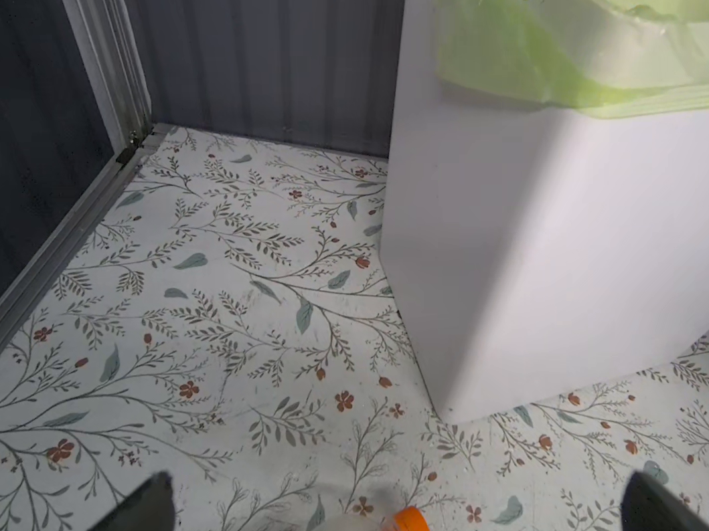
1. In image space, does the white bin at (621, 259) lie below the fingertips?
no
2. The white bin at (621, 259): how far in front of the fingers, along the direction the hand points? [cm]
roughly 16.4cm
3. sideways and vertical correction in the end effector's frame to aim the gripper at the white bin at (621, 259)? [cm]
13.2cm to the right; 3.6cm down
